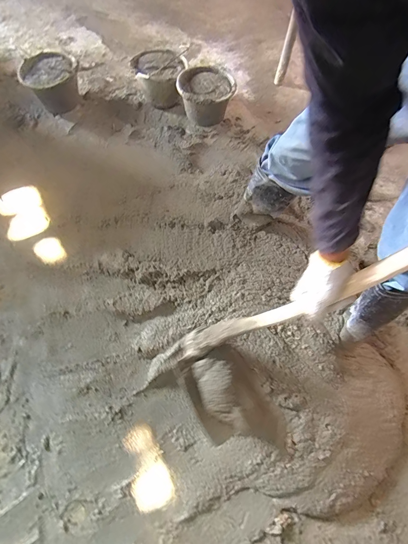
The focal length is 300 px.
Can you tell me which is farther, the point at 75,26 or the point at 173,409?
the point at 75,26

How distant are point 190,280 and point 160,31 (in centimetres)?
162.4

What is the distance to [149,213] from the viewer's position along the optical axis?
105.3 centimetres

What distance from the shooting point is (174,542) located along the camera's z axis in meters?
0.732

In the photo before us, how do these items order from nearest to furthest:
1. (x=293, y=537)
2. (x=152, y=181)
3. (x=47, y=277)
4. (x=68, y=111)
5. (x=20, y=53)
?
(x=293, y=537), (x=47, y=277), (x=152, y=181), (x=68, y=111), (x=20, y=53)

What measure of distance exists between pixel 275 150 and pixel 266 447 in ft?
2.449

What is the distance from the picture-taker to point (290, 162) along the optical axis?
693mm

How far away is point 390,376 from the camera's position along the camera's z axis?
0.891 metres

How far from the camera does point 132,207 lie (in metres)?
1.083

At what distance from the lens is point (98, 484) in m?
0.776

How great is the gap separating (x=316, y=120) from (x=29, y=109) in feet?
4.938

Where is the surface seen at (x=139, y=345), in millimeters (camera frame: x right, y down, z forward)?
(-194, 223, 898)

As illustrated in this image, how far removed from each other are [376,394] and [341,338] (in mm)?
197

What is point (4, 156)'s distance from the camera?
1253mm

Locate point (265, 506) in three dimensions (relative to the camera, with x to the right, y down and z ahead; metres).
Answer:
(0.156, 0.598, 0.755)

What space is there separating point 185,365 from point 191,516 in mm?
382

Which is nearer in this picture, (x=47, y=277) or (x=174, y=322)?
(x=174, y=322)

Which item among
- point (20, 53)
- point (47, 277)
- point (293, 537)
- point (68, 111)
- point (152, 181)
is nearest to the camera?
point (293, 537)

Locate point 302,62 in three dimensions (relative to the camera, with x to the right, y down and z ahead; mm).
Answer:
(492, -1046, 1482)

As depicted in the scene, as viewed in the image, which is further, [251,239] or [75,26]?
[75,26]

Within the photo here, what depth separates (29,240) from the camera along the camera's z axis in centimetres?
108.1

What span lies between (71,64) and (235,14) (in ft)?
3.698

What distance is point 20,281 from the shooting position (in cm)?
101.5
